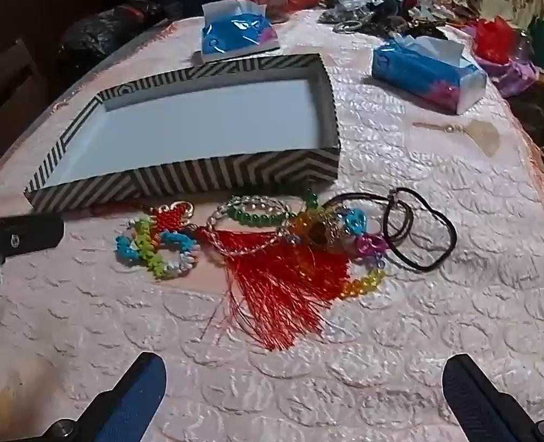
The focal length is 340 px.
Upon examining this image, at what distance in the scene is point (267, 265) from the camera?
0.23 m

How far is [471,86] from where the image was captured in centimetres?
34.0

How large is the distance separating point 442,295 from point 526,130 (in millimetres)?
1936

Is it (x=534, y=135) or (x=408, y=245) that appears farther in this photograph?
(x=534, y=135)

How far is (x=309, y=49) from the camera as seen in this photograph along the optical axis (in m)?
0.52

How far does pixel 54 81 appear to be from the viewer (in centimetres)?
85.0

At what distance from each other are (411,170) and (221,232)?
6.98 inches

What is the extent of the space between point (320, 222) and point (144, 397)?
0.17 m

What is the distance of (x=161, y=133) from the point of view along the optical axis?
37.8 centimetres

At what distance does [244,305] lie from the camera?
0.22 metres

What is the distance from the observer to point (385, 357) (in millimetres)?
181

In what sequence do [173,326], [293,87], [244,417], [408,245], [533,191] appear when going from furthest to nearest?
[293,87] → [533,191] → [408,245] → [173,326] → [244,417]

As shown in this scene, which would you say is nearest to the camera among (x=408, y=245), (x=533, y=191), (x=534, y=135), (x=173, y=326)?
(x=173, y=326)

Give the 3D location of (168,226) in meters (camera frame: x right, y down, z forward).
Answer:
(-0.086, 0.003, 0.269)

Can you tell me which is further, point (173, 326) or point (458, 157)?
point (458, 157)

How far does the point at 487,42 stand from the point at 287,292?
1841 mm

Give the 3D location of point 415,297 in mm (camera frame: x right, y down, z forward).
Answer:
(96, 50, 205)

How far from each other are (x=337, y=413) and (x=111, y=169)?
331mm

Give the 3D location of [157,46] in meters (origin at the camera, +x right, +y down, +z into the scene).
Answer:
(-0.261, -0.399, 0.657)

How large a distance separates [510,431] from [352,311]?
0.15 meters

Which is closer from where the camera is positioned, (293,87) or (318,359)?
(318,359)

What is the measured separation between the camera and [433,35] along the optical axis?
540 millimetres

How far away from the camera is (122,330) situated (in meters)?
0.21
